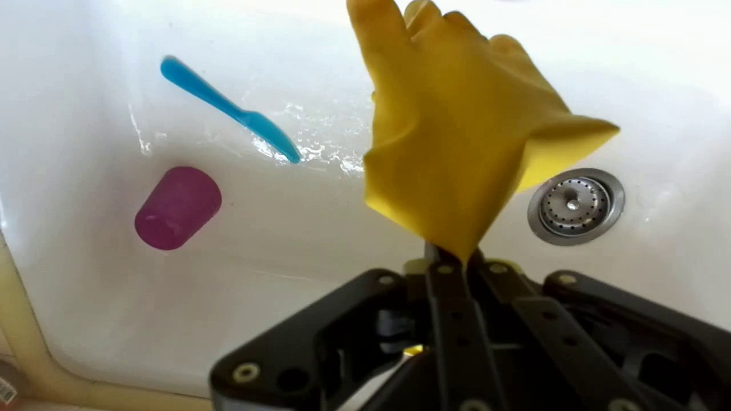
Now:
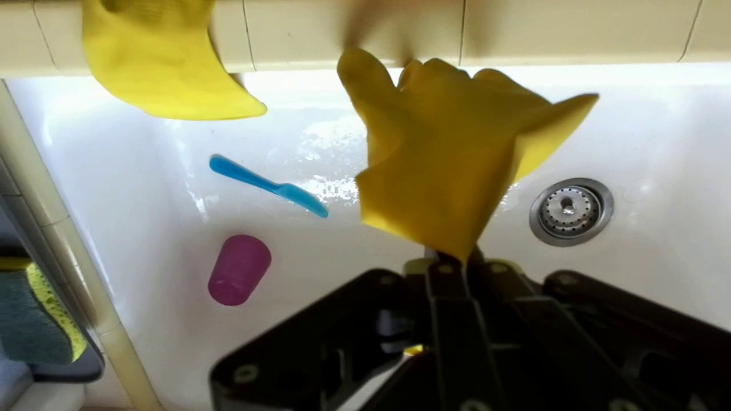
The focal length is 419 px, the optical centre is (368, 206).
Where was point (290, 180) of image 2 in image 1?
[259, 107]
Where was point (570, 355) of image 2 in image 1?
on the gripper
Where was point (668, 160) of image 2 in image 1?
[698, 164]
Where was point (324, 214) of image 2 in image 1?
[295, 159]
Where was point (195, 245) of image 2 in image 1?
[127, 169]
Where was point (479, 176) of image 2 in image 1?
moved
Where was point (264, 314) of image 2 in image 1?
[201, 266]
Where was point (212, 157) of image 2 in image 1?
[166, 59]
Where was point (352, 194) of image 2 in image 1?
[332, 139]
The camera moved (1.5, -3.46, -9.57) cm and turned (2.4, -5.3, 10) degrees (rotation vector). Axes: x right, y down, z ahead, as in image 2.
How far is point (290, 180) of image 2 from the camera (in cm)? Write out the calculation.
Match in image 1: (259, 107)
Lens distortion: small
With the camera's turn undone = (259, 107) rotated by (-2.4, 5.3, -10) degrees = (287, 144)
Parallax in y = 144 - 180 = -36 px
Pixels from centre = 144 - 206 = -62 px
Depth = (focal length * move down - pixels from centre * move ahead) / parallax = (419 * (-3.46) - (-62) * (-9.57)) / (-36) = (-1449.74 - 593.34) / (-36) = -2043.08 / (-36) = 56.8 cm
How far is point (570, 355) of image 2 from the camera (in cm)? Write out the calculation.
Match in image 1: it moves with the camera, so can't triangulate
Depth ~ 8.3 cm
